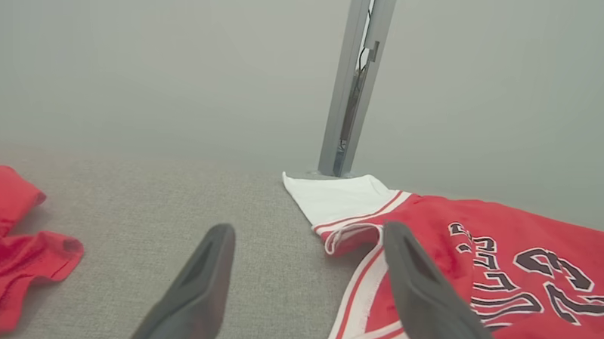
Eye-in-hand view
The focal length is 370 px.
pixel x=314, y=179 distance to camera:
18.5 inches.
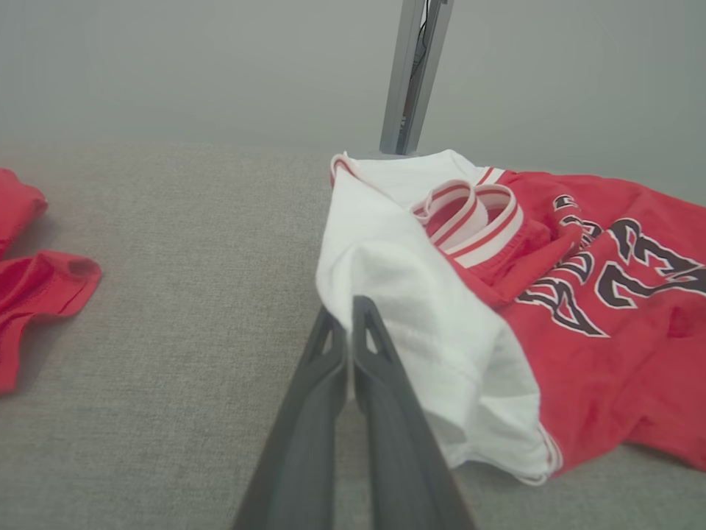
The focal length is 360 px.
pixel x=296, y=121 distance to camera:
25.0 inches.
